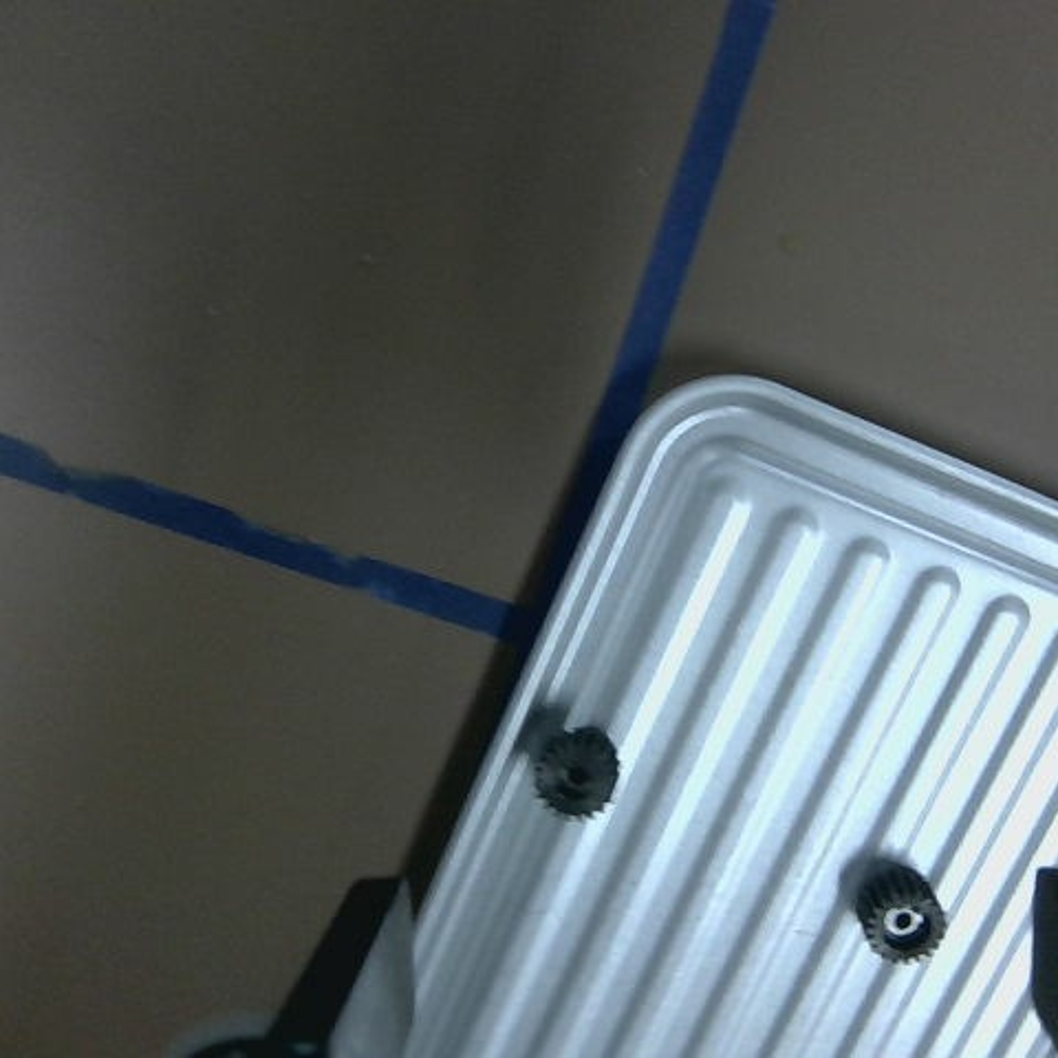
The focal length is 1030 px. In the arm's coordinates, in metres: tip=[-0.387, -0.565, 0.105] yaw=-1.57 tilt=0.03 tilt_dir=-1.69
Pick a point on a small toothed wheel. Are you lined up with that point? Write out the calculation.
Small toothed wheel: pixel (578, 765)
Going straight down, the gripper lands at: (674, 702)
Error right in the picture ≈ -0.025 m
Error up in the picture ≈ -0.014 m
Picture right, in the arm's axes = (cos(yaw), sin(yaw)) = (cos(-1.57), sin(-1.57)) = (0.001, -1.000)
Picture up, in the arm's axes = (-sin(yaw), cos(yaw)) = (1.000, 0.001)
Move = error right · picture right + error up · picture up = -0.025 · (0.001, -1.000) + (-0.014) · (1.000, 0.001) = (-0.014, 0.025) m
Target = tip + move = (-0.387, -0.565) + (-0.014, 0.025) = (-0.401, -0.540) m
Length of the move = √((-0.014)² + 0.025²) = 0.029 m
Lined up (within 0.02 m)? 0.029 ≥ 0.02, so no
